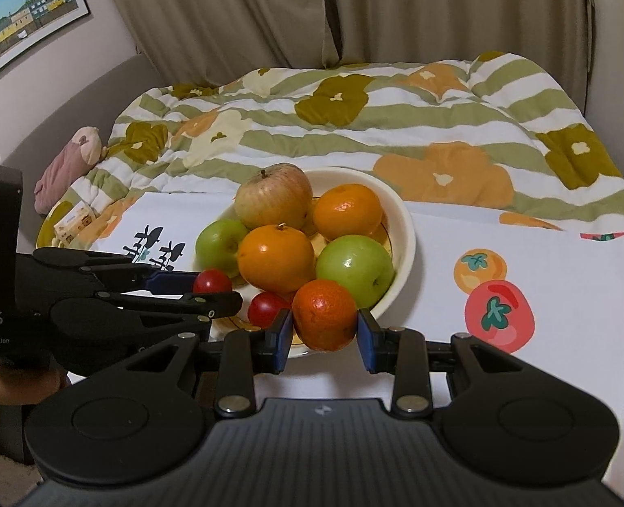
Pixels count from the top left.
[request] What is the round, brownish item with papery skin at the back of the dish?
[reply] An onion
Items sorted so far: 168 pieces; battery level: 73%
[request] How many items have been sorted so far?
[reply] So far, 168 pieces have been sorted.
[request] distance from camera to the cream bowl near (x=406, y=238)?
[reply] I'd say 22.6 centimetres.
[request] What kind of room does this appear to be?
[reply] It looks like a bedroom, with a bed behind a white surface.
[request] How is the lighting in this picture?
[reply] Soft and slightly dim
